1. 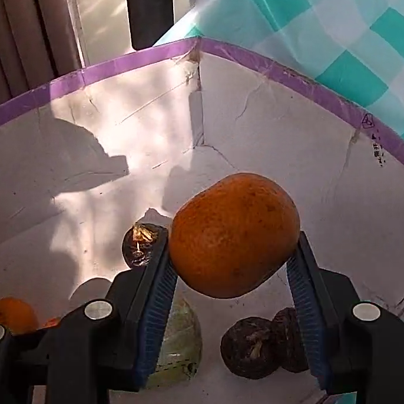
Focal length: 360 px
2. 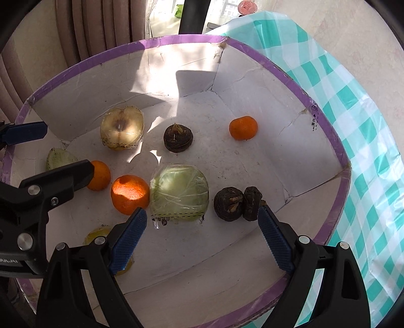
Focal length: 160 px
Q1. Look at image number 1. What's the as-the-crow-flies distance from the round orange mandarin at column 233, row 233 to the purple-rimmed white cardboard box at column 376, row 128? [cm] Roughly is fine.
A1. ~14 centimeters

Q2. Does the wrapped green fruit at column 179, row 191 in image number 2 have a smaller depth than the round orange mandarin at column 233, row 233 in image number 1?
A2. no

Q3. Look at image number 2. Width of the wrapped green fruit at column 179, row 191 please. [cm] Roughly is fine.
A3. ~6 centimeters

